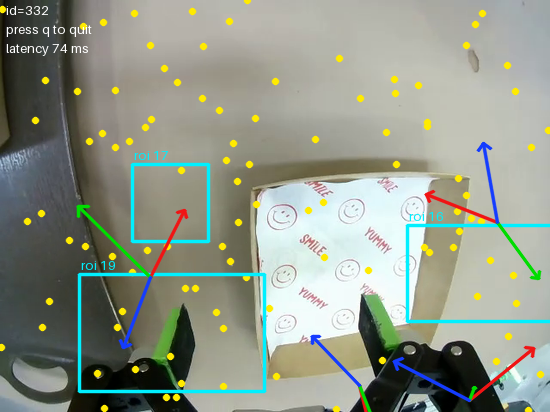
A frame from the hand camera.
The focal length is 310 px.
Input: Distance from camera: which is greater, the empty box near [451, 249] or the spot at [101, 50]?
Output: The empty box near [451, 249]
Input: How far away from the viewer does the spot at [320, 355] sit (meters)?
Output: Roughly 0.220 metres
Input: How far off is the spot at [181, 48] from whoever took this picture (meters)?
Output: Roughly 0.153 metres
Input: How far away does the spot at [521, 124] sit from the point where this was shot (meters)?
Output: Roughly 0.183 metres
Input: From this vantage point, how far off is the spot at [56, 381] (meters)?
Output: Roughly 0.222 metres
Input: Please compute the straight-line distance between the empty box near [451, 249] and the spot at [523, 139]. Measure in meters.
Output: Roughly 0.114 metres
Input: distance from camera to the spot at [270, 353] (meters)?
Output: Roughly 0.219 metres
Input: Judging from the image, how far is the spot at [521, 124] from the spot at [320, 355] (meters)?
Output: Roughly 0.242 metres
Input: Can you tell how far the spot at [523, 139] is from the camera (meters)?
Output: Roughly 0.187 metres
